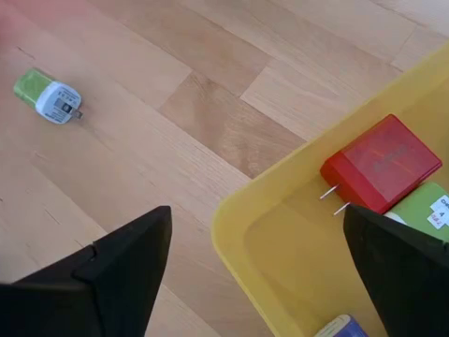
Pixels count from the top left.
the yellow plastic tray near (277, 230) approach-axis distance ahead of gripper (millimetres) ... 82
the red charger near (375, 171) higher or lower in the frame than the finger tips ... higher
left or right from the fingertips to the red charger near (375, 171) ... right
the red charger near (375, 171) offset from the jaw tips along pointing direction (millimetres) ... 75
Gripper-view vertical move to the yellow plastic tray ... down
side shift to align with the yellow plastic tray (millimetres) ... right 18
